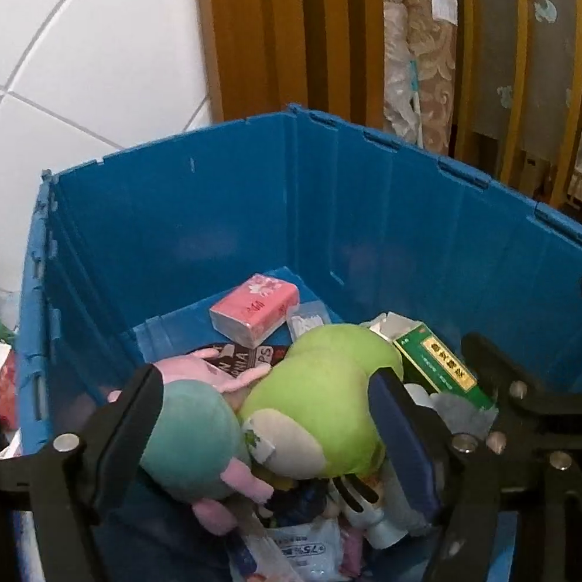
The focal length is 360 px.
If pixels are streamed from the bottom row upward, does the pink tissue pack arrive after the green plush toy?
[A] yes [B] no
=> [A]
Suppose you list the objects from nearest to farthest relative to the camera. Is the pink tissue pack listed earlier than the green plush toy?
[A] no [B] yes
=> [A]
